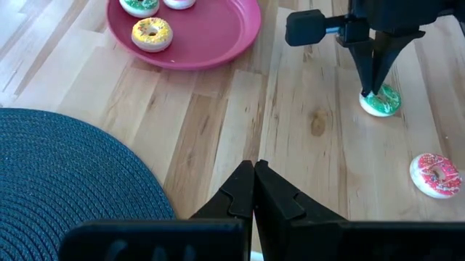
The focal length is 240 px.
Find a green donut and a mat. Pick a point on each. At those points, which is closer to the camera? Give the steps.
Green donut: pixel (382, 103), depth ~ 30.0 cm
Mat: pixel (65, 174), depth ~ 23.2 cm
Depths: 23.2 < 30.0
Answer: mat
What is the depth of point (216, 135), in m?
0.273
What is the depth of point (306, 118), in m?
0.299
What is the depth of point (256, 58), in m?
0.338
